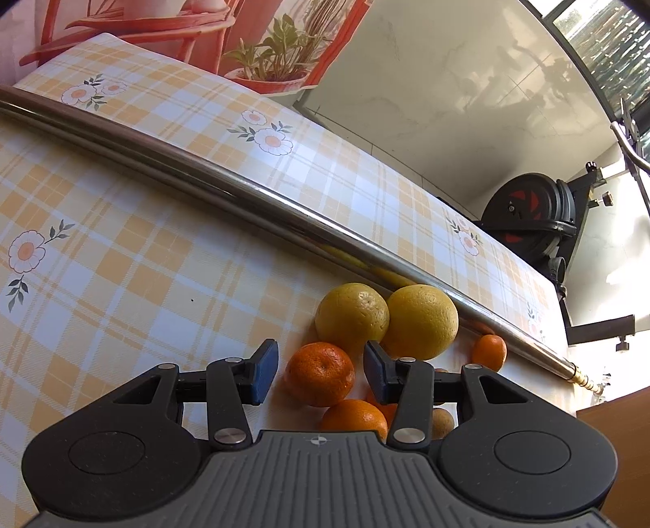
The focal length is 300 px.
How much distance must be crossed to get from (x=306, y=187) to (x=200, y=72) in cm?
21.1

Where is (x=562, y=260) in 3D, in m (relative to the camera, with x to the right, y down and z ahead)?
(0.703, -0.046, 0.667)

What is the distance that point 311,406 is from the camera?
6.95 inches

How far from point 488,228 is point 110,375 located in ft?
4.513

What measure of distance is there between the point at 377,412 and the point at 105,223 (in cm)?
20.5

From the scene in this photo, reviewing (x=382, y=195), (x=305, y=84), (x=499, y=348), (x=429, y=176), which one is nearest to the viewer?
(x=499, y=348)

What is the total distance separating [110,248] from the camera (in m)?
0.157

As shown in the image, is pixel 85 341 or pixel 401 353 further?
pixel 401 353

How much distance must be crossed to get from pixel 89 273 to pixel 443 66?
50.58 inches

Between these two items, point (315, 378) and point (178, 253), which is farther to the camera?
point (178, 253)

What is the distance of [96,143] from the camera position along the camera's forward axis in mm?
161

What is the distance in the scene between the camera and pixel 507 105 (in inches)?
37.87

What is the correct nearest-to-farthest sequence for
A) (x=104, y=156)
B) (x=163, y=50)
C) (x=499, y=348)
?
(x=104, y=156) → (x=499, y=348) → (x=163, y=50)

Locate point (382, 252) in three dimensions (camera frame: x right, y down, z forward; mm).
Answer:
(48, -18, 223)

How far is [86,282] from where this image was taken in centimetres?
14.1

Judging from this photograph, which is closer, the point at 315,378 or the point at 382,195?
the point at 315,378

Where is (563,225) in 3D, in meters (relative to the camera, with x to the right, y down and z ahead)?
(0.876, -0.183, 0.816)

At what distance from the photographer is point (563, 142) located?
3.267 feet

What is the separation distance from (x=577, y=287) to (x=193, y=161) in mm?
1352

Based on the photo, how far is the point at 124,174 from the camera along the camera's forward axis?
179 millimetres

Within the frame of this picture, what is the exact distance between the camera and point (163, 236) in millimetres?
178

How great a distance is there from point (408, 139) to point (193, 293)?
1.313 meters

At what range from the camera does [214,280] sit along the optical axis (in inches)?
7.22
